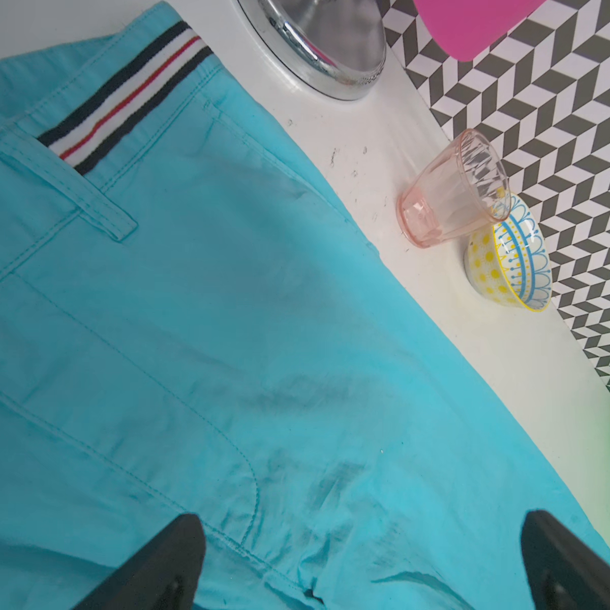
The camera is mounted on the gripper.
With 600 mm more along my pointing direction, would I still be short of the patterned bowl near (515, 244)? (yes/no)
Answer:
no
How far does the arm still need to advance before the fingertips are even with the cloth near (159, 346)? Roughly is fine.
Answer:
approx. 95 mm
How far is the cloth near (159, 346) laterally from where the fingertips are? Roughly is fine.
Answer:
left: 95 mm
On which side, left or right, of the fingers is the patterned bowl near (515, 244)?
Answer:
right
